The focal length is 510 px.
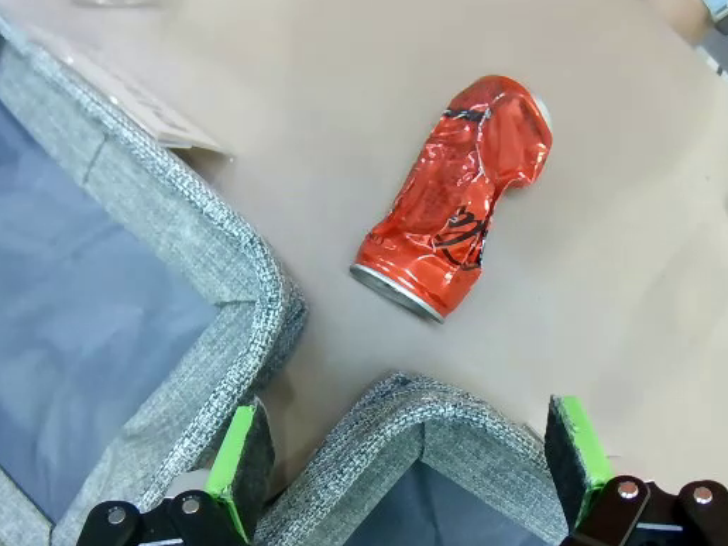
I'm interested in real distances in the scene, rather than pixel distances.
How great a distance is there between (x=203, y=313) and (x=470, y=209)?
5.42 inches

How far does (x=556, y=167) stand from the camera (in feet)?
0.922

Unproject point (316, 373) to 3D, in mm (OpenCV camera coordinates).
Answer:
(-24, 50, 254)

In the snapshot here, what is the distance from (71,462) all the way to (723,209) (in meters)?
0.435

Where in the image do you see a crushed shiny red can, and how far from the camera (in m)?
(459, 198), 0.231 m

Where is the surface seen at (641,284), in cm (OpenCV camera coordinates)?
(16.7, 0.7, 27.6)

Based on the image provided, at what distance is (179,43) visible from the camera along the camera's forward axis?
0.272 meters

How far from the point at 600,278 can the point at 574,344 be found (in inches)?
1.67

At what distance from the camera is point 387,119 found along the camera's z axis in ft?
0.904

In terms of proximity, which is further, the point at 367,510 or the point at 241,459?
the point at 367,510

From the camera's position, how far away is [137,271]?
9.65 inches

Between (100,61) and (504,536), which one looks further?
(100,61)

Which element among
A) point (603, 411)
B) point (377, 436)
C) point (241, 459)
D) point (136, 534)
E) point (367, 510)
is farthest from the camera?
point (603, 411)

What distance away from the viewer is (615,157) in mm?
286

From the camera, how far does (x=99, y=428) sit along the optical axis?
234 millimetres

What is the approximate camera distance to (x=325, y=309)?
25.9cm

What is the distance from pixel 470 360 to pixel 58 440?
0.747ft

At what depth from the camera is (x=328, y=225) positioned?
26.5cm
